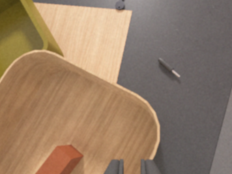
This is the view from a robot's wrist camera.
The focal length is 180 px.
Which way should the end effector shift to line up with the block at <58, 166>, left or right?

Left.

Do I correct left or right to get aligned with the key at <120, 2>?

Left.

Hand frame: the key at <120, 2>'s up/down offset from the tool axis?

13.8cm up.

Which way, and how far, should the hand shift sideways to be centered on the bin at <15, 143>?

21.8cm left.

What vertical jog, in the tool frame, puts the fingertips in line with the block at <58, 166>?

10.4cm down.

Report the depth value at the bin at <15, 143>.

33.0cm.

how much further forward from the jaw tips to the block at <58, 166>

11.5cm.

